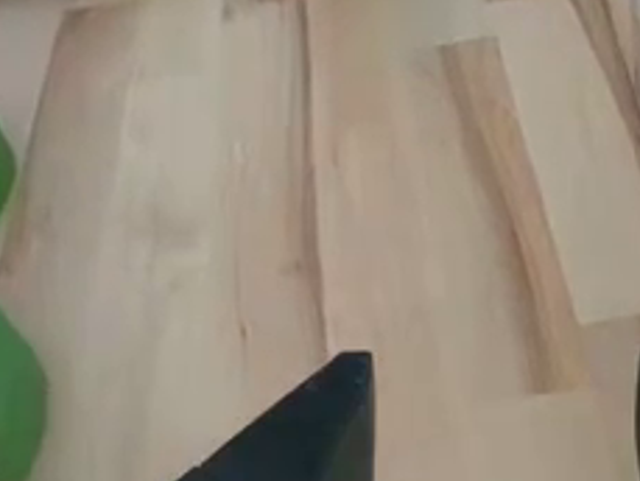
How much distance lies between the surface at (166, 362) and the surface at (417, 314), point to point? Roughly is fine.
4 in.
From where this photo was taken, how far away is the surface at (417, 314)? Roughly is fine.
13 in.
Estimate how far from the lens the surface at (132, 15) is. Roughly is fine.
20 in.
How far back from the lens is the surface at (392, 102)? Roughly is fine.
17 in.
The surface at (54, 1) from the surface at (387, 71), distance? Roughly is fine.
8 in.
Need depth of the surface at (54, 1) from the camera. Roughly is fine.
21 in.
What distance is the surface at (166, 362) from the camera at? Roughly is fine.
14 in.
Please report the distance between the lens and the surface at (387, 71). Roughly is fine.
17 in.
